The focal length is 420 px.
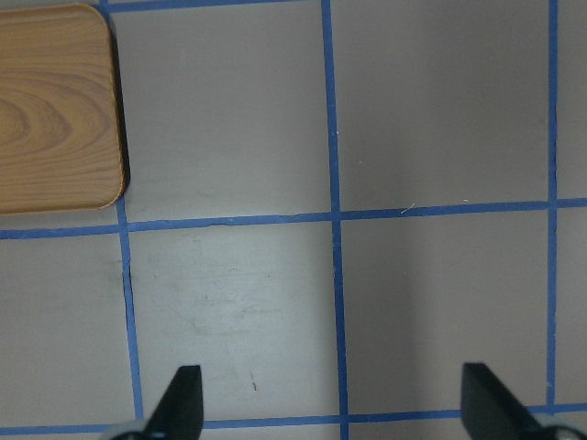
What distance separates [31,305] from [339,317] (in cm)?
36.0

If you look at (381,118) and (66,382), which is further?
(66,382)

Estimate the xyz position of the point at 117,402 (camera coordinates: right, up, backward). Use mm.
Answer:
(-214, -219, -504)

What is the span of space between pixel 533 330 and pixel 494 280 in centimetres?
7.5

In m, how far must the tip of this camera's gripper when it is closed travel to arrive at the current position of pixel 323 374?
0.36

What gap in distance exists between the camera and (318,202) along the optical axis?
479mm

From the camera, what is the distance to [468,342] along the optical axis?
490 mm

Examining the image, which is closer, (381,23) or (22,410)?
(381,23)

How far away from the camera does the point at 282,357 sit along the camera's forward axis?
49.6 cm

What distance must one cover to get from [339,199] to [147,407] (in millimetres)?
336

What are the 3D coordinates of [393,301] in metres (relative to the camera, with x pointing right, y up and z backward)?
(0.111, -0.094, -0.487)

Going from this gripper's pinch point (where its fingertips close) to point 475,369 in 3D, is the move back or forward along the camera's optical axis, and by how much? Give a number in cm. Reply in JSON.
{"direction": "back", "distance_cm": 2.2}

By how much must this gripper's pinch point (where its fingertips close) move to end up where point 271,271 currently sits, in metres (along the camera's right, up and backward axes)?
(-0.041, -0.002, -0.326)

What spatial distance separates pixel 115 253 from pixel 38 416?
0.22 meters

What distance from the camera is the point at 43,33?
1.522 ft

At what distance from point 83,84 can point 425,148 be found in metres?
0.39

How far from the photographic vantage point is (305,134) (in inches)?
18.59

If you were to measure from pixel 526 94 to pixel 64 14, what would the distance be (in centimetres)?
51.3

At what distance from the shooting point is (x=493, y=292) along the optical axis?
0.48 metres

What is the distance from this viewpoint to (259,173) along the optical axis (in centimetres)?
47.7

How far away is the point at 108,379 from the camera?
501 millimetres

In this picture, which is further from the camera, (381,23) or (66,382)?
(66,382)

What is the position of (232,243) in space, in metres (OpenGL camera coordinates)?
(-0.074, -0.028, -0.485)

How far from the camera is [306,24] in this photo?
0.46 metres

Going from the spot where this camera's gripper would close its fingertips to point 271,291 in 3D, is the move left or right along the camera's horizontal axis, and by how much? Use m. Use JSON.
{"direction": "left", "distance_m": 0.041}
